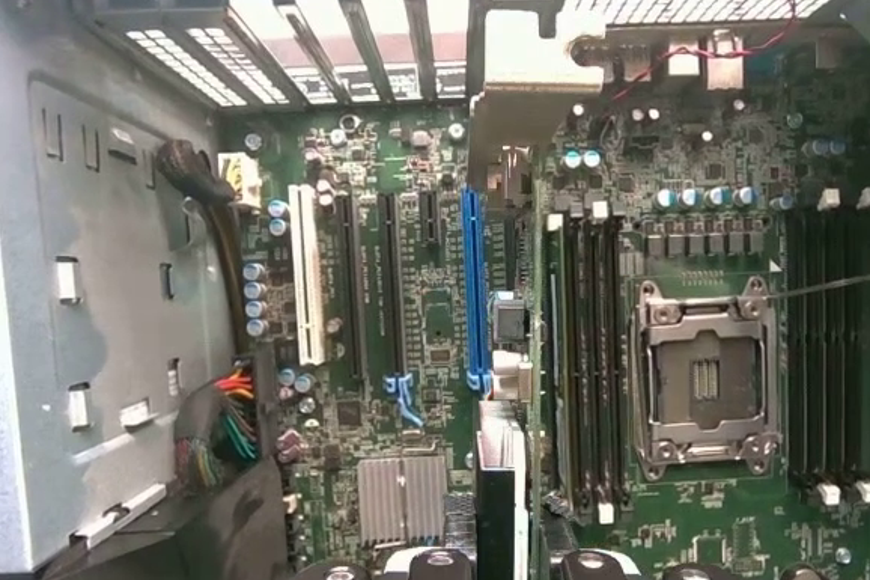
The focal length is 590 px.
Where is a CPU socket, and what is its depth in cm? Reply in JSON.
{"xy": [705, 351], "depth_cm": 30.1}
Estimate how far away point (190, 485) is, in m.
0.230
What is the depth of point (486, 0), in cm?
18.8
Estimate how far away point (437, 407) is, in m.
0.301
